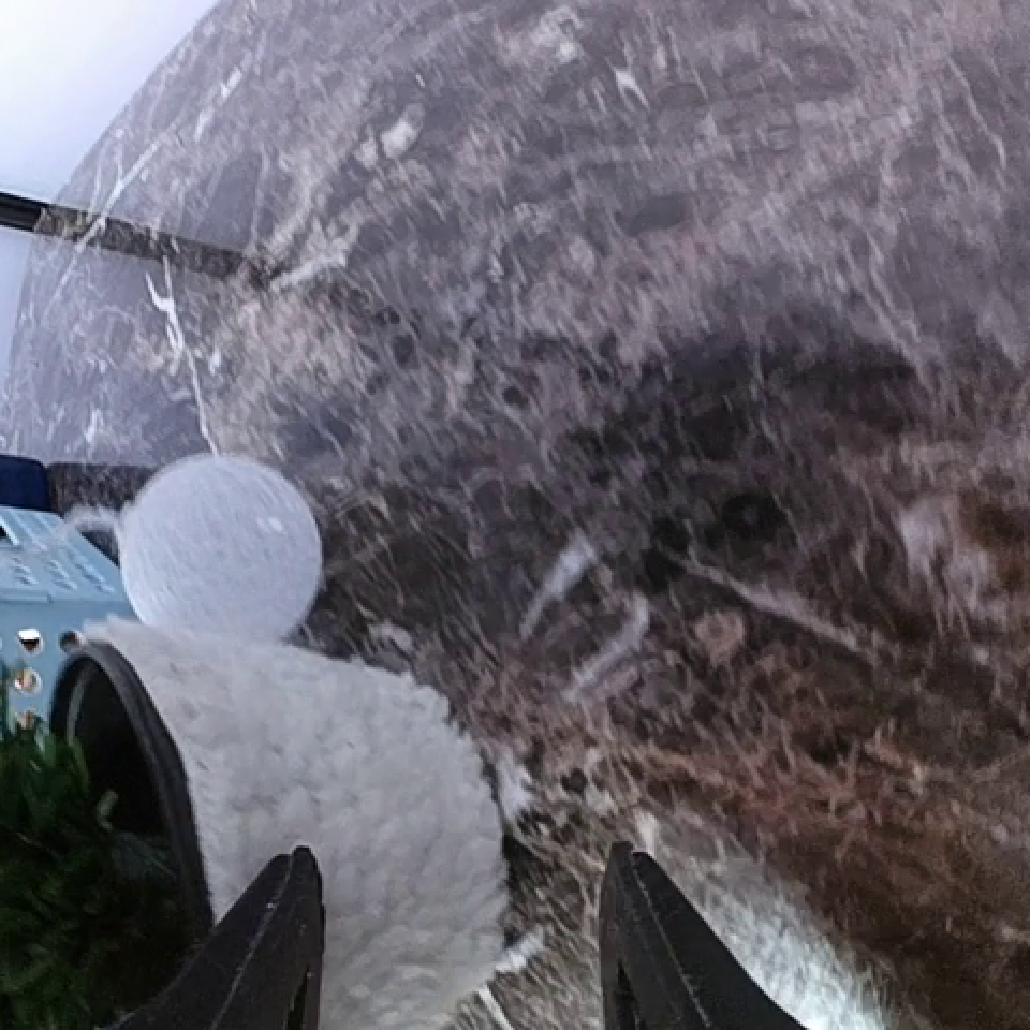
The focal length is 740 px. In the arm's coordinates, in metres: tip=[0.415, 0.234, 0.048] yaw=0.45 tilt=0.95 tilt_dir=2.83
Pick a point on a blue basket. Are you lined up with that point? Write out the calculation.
Blue basket: at (13, 580)
Going straight down, the gripper lands at: (609, 834)
Gap right in the picture ≈ -0.197 m
Gap up in the picture ≈ 0.050 m
Picture right, in the arm's axes = (cos(yaw), sin(yaw)) = (cos(0.45), sin(0.45)) = (0.900, 0.435)
Picture up, in the arm's axes = (-sin(yaw), cos(yaw)) = (-0.435, 0.900)
Move = gap right · picture right + gap up · picture up = -0.197 · (0.900, 0.435) + 0.050 · (-0.435, 0.900) = (-0.199, -0.041) m
Goal = tip + move = (0.415, 0.234) + (-0.199, -0.041) = (0.216, 0.193) m
Distance to move = √((-0.199)² + (-0.041)²) = 0.203 m
Lined up (within 0.02 m)? 0.203 ≥ 0.02, so no
